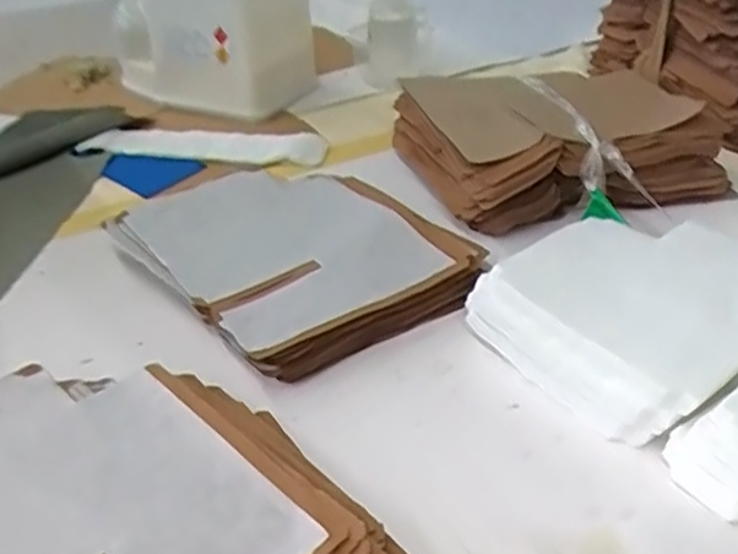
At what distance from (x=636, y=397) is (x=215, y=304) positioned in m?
0.298

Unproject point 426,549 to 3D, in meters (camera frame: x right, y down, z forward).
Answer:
(0.032, 0.151, 0.426)

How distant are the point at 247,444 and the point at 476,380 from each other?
0.552ft

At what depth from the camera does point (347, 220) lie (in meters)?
0.622

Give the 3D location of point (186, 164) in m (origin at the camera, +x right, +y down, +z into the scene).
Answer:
(-0.188, -0.116, 0.796)

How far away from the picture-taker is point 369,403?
0.515 m

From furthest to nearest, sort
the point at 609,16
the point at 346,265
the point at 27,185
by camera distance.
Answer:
the point at 609,16, the point at 27,185, the point at 346,265

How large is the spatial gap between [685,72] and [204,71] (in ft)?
1.796

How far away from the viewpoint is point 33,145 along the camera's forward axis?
2.600 feet

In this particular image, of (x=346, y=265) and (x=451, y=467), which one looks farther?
(x=346, y=265)

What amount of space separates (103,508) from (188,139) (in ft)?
1.675

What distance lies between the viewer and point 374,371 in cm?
54.6

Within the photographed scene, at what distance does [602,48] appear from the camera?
97.6cm

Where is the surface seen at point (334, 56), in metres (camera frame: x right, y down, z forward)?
(-0.055, -0.345, 1.209)

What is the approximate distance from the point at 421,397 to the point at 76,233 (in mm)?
376

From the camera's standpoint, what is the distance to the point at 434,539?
431mm

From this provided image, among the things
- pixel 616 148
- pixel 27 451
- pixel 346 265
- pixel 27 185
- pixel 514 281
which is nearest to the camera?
pixel 27 451

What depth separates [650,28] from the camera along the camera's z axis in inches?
35.05

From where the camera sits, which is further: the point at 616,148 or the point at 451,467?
the point at 616,148

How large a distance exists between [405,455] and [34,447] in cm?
21.8

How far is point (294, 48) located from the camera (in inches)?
34.36

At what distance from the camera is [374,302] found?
1.813 ft

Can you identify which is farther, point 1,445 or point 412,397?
point 412,397
